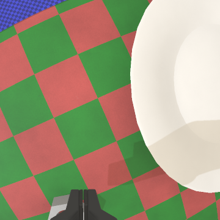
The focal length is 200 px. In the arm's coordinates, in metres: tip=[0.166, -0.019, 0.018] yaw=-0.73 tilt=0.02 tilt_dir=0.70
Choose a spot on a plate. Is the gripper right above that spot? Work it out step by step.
Plate: at (206, 90)
Spot straight below the gripper: (83, 184)
Offset right in the picture ≈ 0.117 m
Offset up in the picture ≈ 0.085 m
Picture right, in the arm's axes = (cos(yaw), sin(yaw)) = (cos(-0.73), sin(-0.73)) = (0.745, -0.667)
Picture up, in the arm's axes = (-sin(yaw), cos(yaw)) = (0.667, 0.745)
Move = offset right · picture right + offset up · picture up = 0.117 · (0.745, -0.667) + 0.085 · (0.667, 0.745) = (0.144, -0.015) m
Goal = tip + move = (0.166, -0.019) + (0.144, -0.015) = (0.310, -0.034) m
Length of the move = √(0.144² + (-0.015)²) = 0.145 m
Lined up (within 0.02 m)? 0.145 ≥ 0.02, so no
